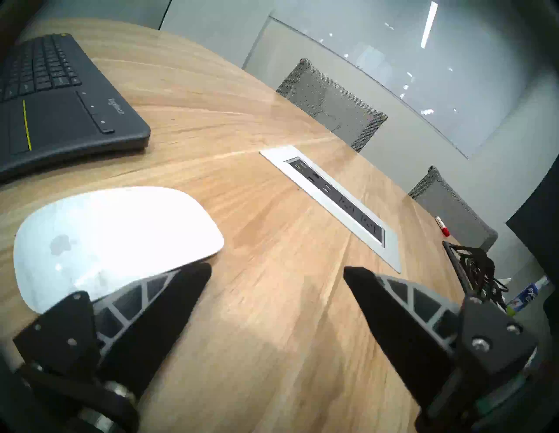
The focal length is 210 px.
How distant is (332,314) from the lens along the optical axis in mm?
152

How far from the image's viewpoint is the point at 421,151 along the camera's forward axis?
2083mm

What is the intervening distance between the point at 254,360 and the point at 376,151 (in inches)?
101.62

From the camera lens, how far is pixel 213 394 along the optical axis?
8.1 cm

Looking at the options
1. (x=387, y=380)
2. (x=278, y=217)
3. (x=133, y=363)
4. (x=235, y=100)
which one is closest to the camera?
(x=133, y=363)

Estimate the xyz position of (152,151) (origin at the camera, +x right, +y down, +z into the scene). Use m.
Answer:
(-0.107, -0.051, 0.173)

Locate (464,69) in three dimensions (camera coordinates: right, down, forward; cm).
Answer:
(187.4, -141.0, 162.4)

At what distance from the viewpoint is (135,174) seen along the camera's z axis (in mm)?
147

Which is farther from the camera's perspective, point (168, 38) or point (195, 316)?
point (168, 38)

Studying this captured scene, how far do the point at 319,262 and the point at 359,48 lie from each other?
2719 millimetres

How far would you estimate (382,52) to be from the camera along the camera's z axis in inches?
76.57

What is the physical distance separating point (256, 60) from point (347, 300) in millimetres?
3154

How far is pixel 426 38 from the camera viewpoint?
5.554ft

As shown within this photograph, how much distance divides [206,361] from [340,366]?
0.09m

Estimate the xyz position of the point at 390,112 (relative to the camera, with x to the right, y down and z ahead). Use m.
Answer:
(1.214, -1.055, 2.114)

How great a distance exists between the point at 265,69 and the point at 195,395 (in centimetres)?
311.9

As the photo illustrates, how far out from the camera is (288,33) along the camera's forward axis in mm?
2289

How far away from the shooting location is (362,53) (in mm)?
2040

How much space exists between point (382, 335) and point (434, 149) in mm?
2616

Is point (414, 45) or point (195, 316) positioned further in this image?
point (414, 45)

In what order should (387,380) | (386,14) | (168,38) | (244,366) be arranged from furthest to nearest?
(386,14) → (168,38) → (387,380) → (244,366)

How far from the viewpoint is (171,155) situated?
0.602 feet

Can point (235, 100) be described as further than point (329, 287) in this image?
Yes
